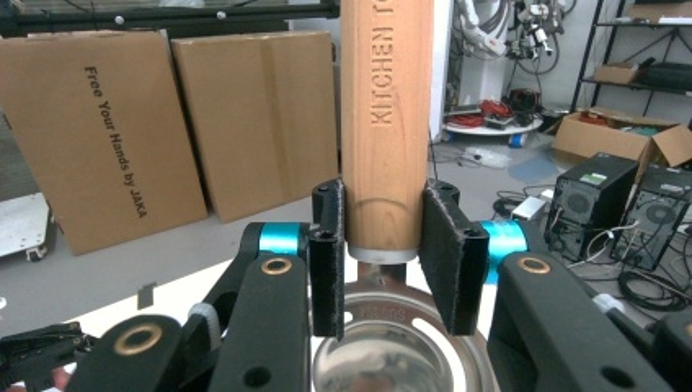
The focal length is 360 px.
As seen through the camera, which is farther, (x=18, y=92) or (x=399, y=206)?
(x=18, y=92)

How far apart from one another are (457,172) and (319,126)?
3.234 feet

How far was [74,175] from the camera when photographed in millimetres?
1496

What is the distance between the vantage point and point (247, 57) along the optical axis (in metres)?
1.629

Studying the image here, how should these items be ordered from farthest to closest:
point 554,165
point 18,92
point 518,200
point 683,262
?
point 554,165 → point 518,200 → point 683,262 → point 18,92

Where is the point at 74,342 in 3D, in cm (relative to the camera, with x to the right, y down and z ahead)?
(-24.4, 13.2, 31.7)

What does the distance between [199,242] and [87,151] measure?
0.608m

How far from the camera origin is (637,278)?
139.2 cm

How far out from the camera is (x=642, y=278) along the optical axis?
138.8 cm

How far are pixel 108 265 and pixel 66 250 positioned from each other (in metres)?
0.295

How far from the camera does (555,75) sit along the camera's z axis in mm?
2912

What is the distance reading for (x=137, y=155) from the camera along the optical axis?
5.270 ft

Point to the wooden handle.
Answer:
(384, 123)

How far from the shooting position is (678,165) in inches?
79.44

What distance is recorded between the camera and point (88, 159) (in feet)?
4.938

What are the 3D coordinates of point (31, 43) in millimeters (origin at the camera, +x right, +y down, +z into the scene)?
(-1140, -553, 1283)

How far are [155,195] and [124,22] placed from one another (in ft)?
3.368
